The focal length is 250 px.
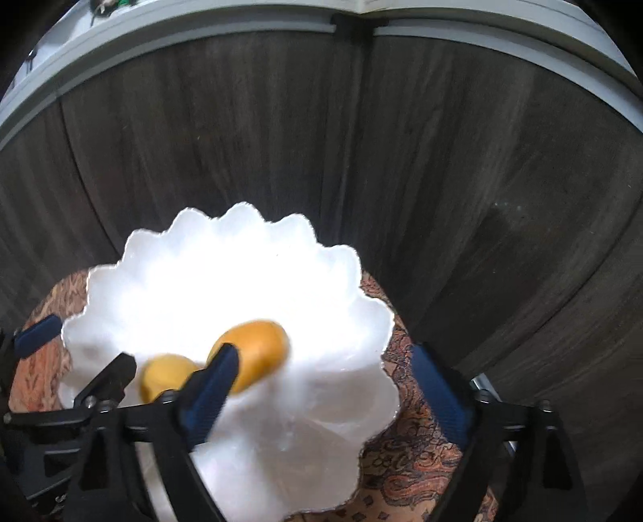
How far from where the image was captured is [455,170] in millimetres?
211

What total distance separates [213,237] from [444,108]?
0.896 ft

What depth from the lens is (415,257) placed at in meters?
0.318

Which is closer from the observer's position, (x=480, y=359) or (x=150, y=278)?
(x=150, y=278)

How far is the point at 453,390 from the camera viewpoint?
7.4 centimetres

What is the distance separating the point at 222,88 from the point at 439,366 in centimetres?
36.5

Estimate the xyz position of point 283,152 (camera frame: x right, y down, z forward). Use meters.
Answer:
(-0.065, -0.194, 0.351)

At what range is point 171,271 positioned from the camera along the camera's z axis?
0.221 meters

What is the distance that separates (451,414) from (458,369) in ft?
0.871

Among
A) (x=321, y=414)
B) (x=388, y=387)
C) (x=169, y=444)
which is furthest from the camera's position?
(x=321, y=414)

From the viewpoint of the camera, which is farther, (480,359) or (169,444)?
(480,359)

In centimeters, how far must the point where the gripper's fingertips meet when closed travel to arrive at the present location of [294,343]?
8.2

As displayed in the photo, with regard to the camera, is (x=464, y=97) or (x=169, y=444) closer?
(x=169, y=444)

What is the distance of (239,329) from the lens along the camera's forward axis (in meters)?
0.176

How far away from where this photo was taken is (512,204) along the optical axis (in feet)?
0.534

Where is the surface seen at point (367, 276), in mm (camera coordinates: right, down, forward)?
(48, -1, 278)

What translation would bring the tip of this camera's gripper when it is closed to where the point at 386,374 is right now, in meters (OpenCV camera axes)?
(0.038, 0.026, 0.016)

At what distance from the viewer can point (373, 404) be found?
13.7 centimetres

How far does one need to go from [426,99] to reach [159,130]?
0.333 meters

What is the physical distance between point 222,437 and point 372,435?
0.381 ft

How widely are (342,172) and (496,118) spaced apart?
0.309 meters

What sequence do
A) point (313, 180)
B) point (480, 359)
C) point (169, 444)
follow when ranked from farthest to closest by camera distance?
point (313, 180)
point (480, 359)
point (169, 444)

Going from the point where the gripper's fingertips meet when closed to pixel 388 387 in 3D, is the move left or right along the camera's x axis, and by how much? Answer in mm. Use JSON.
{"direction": "right", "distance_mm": 37}

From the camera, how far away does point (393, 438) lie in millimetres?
163

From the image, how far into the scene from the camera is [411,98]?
0.723ft

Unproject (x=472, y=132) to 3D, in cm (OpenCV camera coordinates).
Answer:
(13.7, -13.4, 17.1)

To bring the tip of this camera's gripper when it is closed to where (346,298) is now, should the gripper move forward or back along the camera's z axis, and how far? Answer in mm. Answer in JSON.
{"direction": "forward", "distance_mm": 67}
